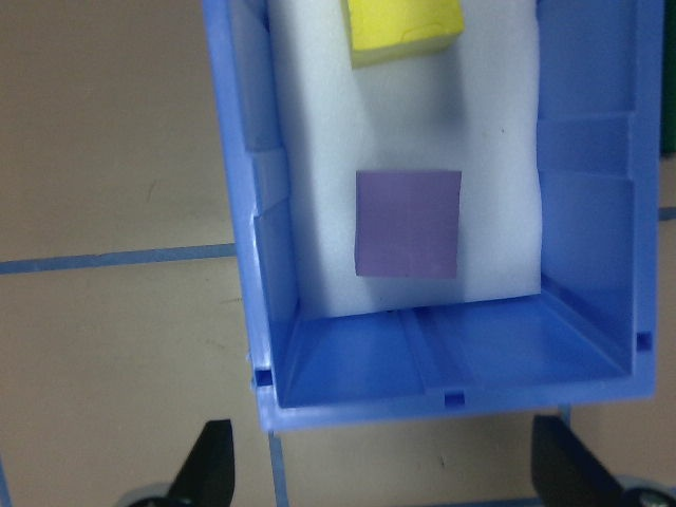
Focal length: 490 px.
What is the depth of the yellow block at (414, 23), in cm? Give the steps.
Physical size ≈ 5.9 cm
Opposite edges: (351, 33), (461, 16)
Size in pixels = √((461 - 351)² + (33 - 16)²) = 111 px
Distance = focal length × physical size / size in pixels = 490 × 5.9 / 111 = 26.0 cm
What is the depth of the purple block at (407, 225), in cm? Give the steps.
Physical size ≈ 6.1 cm
Opposite edges: (406, 277), (409, 172)
Size in pixels = √((409 - 406)² + (277 - 172)²) = 105 px
Distance = focal length × physical size / size in pixels = 490 × 6.1 / 105 = 28.5 cm
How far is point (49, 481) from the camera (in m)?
0.421
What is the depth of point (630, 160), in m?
0.231
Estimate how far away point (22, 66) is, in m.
0.350
